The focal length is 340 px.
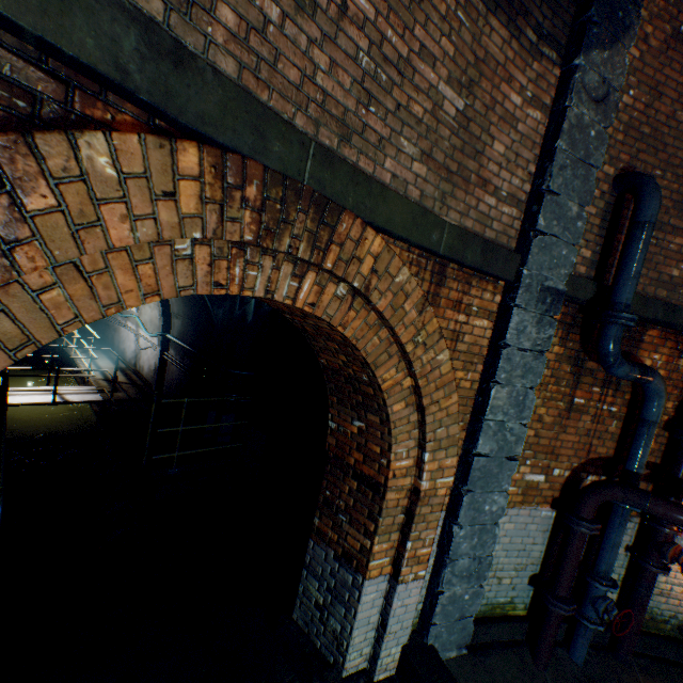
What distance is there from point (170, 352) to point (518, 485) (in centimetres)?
843

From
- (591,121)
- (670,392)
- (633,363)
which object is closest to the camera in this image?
(591,121)

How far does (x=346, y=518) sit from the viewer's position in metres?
3.62

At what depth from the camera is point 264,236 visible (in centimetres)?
182

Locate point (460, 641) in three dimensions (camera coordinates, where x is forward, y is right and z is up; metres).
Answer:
(3.89, 1.36, -3.42)

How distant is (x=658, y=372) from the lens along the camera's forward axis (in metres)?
3.84

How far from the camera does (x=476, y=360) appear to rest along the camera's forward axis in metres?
3.51

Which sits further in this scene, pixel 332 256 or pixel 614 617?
pixel 614 617

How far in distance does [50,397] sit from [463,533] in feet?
28.6

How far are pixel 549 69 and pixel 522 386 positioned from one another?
3.07 meters

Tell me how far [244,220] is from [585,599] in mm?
5713

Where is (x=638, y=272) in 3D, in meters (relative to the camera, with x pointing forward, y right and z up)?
(3.48, 3.03, 0.70)

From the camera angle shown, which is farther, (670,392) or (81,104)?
(670,392)

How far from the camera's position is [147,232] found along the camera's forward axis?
55.5 inches

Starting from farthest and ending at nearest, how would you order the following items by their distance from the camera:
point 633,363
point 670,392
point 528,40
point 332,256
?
point 670,392
point 633,363
point 528,40
point 332,256

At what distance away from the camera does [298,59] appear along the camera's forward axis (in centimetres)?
187

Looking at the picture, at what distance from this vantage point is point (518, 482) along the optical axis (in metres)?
4.07

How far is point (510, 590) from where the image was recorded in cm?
430

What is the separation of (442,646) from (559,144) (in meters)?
5.34

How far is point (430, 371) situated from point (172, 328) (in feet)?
26.1

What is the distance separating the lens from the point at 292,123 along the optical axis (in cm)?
193

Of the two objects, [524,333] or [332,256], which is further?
[524,333]

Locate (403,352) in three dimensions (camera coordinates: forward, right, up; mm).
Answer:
(2906, 531, -95)
